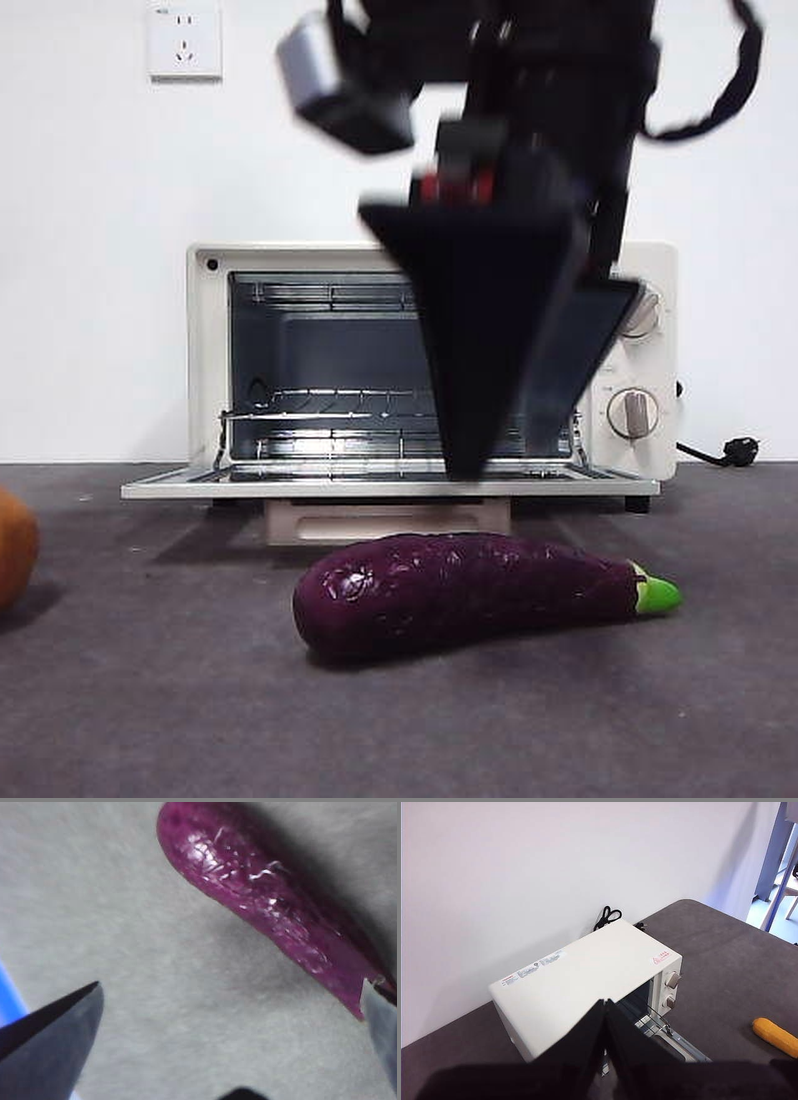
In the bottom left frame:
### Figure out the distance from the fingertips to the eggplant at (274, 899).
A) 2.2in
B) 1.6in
A

